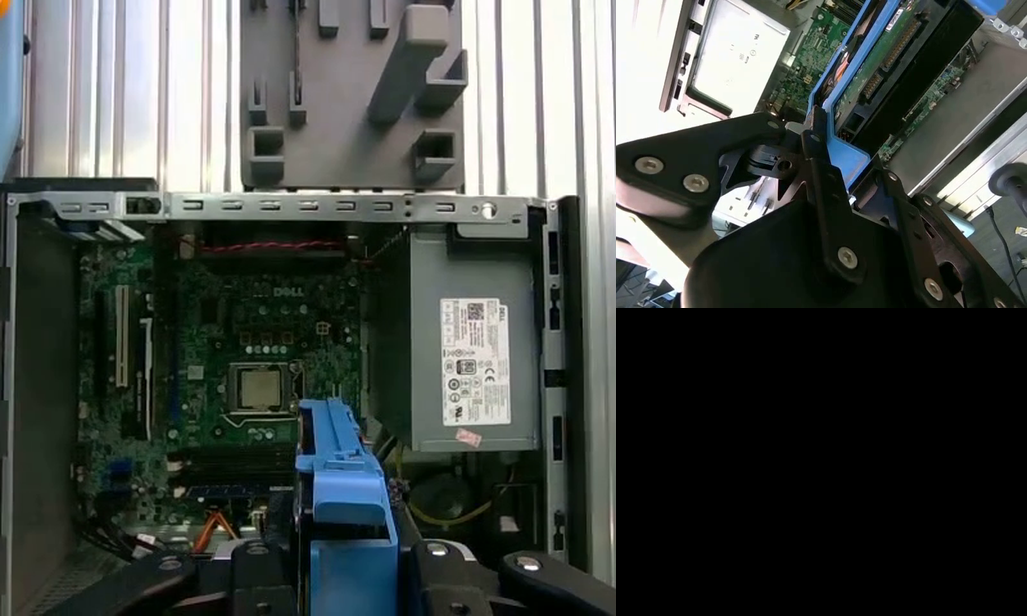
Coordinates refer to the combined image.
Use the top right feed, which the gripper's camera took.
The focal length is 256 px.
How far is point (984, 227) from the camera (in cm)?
171.5
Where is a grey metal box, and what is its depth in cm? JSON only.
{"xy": [739, 57], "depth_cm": 27.8}
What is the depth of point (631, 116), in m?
0.507
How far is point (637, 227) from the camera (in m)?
0.065
